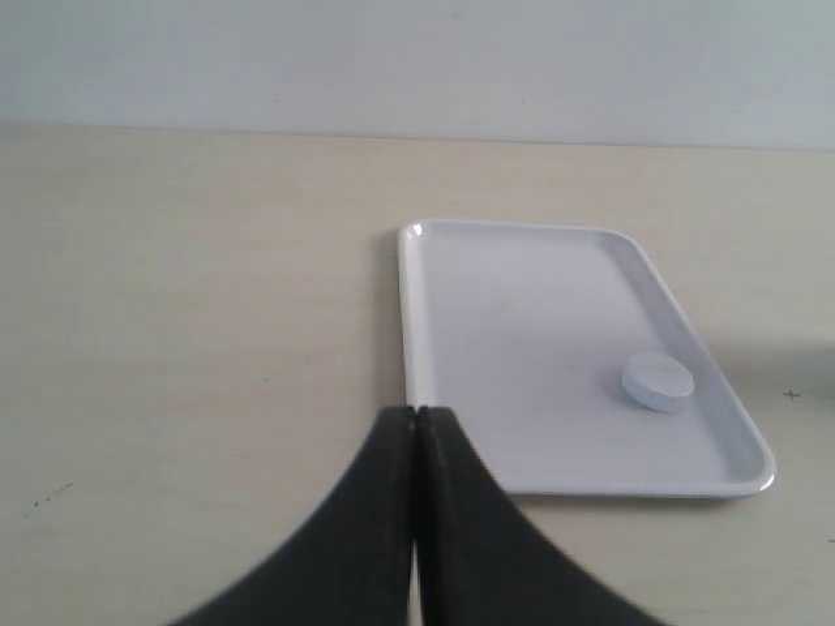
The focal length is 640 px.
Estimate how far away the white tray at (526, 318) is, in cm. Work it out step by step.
Actual size ≈ 19.2 cm
Opposite edges: (404, 354), (713, 362)
Size in pixels = sqrt((713 - 404)^2 + (362 - 354)^2) = 309 px
Depth = focal length * actual size / size in pixels = 640 * 19.2 / 309 = 39.8 cm
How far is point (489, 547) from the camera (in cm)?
7.3
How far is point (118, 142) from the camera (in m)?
0.588
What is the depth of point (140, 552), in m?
0.270
